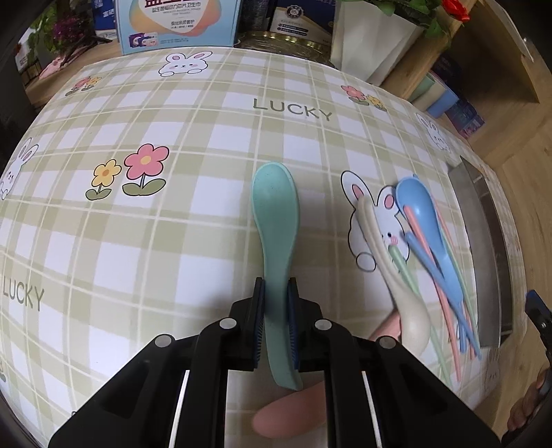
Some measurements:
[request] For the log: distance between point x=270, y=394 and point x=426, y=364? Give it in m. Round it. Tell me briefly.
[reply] Measured point to point, point x=270, y=394 and point x=426, y=364 are 0.15 m apart.
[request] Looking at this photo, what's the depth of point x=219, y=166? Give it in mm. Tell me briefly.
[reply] Looking through the camera, point x=219, y=166 is about 159 mm away.
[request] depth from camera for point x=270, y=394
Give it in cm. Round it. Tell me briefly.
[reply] In camera coordinates, point x=270, y=394 has a depth of 11 cm.
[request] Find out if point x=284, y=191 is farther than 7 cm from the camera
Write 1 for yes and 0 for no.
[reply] 1
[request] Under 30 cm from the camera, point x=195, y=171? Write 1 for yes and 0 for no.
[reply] 1
